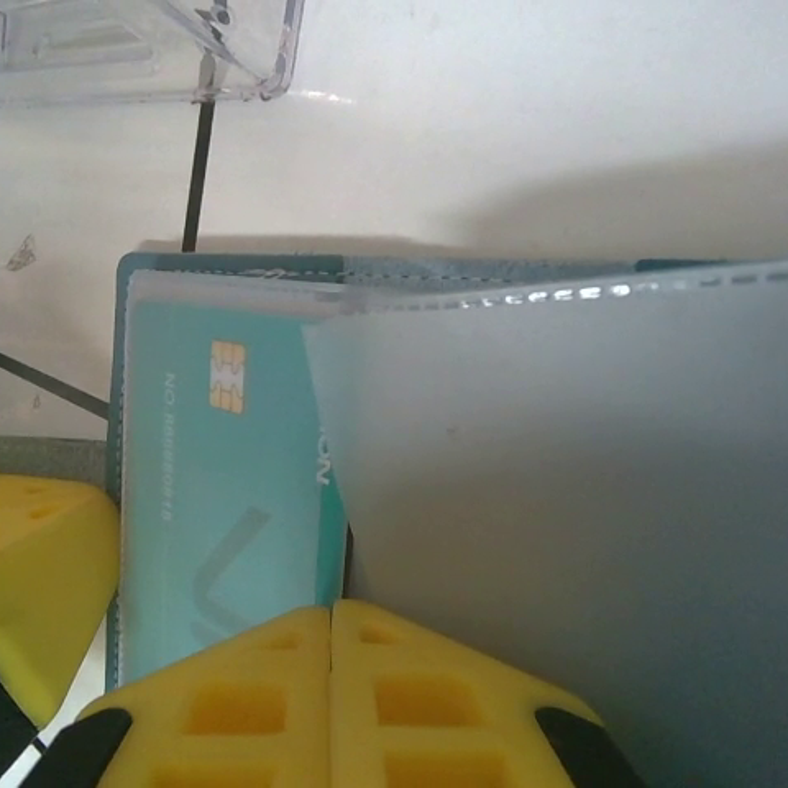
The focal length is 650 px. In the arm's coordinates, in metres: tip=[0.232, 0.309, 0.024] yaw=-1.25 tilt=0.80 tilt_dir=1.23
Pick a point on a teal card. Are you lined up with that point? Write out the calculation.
Teal card: pixel (227, 494)
Spot straight below the gripper: (381, 616)
Gap right in the image ~ -0.021 m
Gap up in the image ~ 0.020 m
Image right, in the arm's axes = (cos(yaw), sin(yaw)) = (cos(-1.25), sin(-1.25)) = (0.315, -0.949)
Image up, in the arm's axes = (-sin(yaw), cos(yaw)) = (0.949, 0.315)
Move = gap right * image right + gap up * image up = -0.021 * (0.315, -0.949) + 0.020 * (0.949, 0.315) = (0.012, 0.026) m
New position = tip + move = (0.232, 0.309) + (0.012, 0.026) = (0.244, 0.335) m
Distance to move = sqrt(0.012**2 + 0.026**2) = 0.029 m
Lined up (within 0.02 m)? 0.029 >= 0.02, so no
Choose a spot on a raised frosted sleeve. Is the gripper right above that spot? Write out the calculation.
Raised frosted sleeve: pixel (580, 526)
Spot straight below the gripper: (381, 616)
Gap right in the image ~ 0.035 m
Gap up in the image ~ 0.020 m
Image right, in the arm's axes = (cos(yaw), sin(yaw)) = (cos(-1.25), sin(-1.25)) = (0.315, -0.949)
Image up, in the arm's axes = (-sin(yaw), cos(yaw)) = (0.949, 0.315)
Move = gap right * image right + gap up * image up = 0.035 * (0.315, -0.949) + 0.020 * (0.949, 0.315) = (0.030, -0.027) m
New position = tip + move = (0.232, 0.309) + (0.030, -0.027) = (0.262, 0.282) m
Distance to move = sqrt(0.030**2 + (-0.027)**2) = 0.040 m
Lined up (within 0.02 m)? 0.040 >= 0.02, so no
